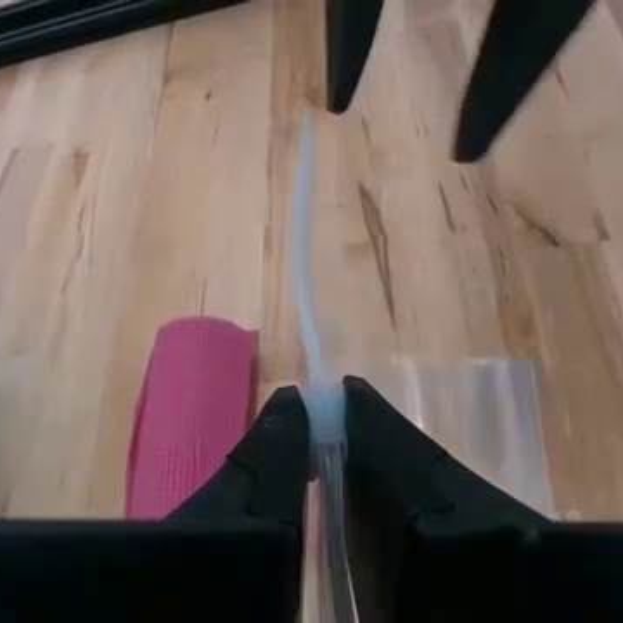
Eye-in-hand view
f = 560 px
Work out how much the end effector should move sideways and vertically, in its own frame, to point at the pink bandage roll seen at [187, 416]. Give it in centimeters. It's 4.6 centimeters to the left and 6.8 centimeters down in the gripper's frame.
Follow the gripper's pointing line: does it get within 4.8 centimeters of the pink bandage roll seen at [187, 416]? No.
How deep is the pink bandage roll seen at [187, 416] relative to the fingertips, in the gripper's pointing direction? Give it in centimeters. Estimated 11.7 centimeters.
